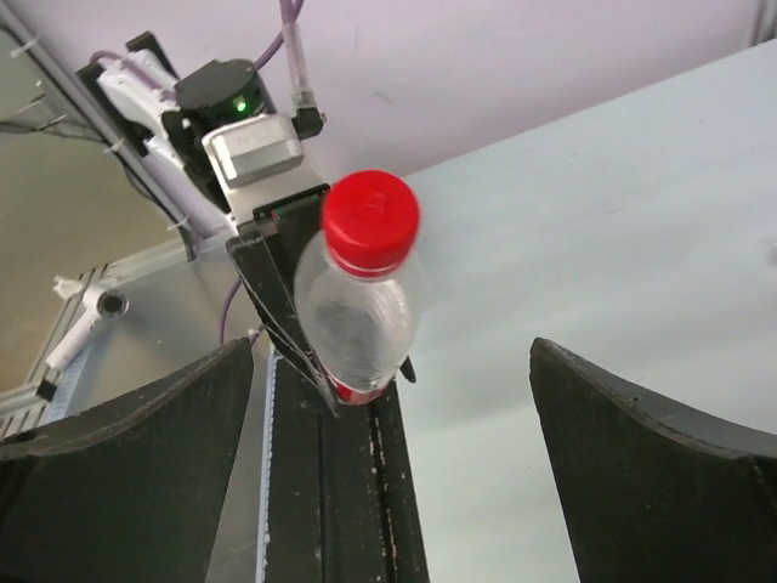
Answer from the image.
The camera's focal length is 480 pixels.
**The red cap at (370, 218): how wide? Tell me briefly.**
roughly 3.1 centimeters

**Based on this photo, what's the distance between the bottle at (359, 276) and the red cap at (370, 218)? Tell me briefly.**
Roughly 2.5 centimeters in a straight line.

